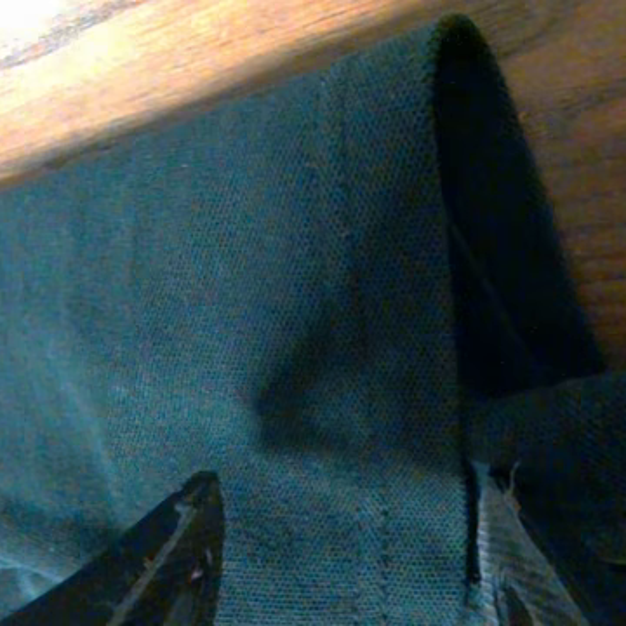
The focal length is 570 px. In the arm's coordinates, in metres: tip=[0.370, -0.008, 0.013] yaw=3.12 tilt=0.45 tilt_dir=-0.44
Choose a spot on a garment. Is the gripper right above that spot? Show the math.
Garment: at (237, 303)
Where the gripper would land: (351, 517)
Error right in the picture ≈ -0.022 m
Error up in the picture ≈ 0.035 m
Picture right, in the arm's axes = (cos(yaw), sin(yaw)) = (cos(3.12), sin(3.12)) = (-1.000, 0.022)
Picture up, in the arm's axes = (-sin(yaw), cos(yaw)) = (-0.022, -1.000)
Move = error right · picture right + error up · picture up = -0.022 · (-1.000, 0.022) + 0.035 · (-0.022, -1.000) = (0.021, -0.035) m
Target = tip + move = (0.370, -0.008) + (0.021, -0.035) = (0.391, -0.043) m
Distance to move = √(0.021² + (-0.035)²) = 0.041 m
Lined up (within 0.02 m)? 0.041 ≥ 0.02, so no
